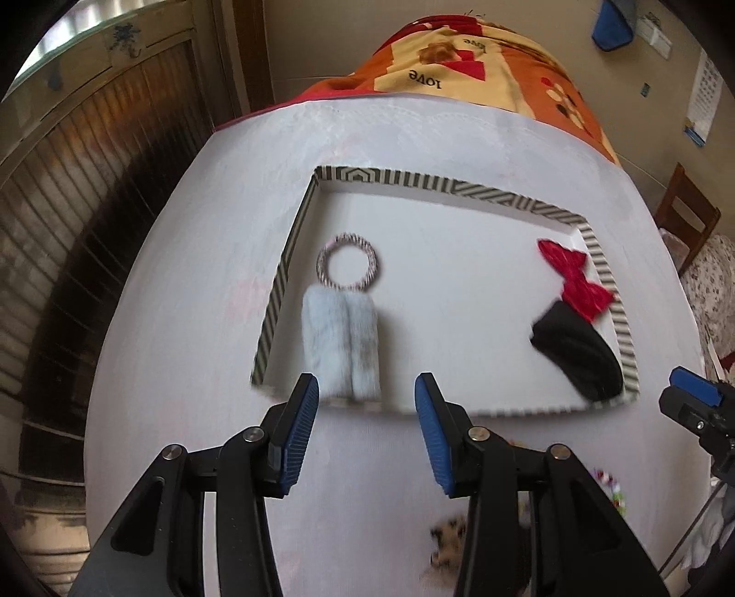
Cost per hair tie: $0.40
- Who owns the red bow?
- Can't tell from the photo
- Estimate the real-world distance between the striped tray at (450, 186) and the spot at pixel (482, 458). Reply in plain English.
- As the crow flies, the striped tray at (450, 186) to the spot at pixel (482, 458) is 273 millimetres.
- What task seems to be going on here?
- Sorting or picking up small items
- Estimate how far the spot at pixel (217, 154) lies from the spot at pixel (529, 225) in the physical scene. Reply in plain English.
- Taking depth into account, the spot at pixel (529, 225) and the spot at pixel (217, 154) are 424 millimetres apart.
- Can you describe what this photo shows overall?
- A black gripper with blue pads reaches over a white table holding a shallow white box with a striped rim. Inside the box are a ring-shaped band, a folded pale cloth, a red bow and a black folded item. A colorful fabric with orange, yellow and red patches is visible behind the table.
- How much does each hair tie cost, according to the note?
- Each hair tie costs $0.40.
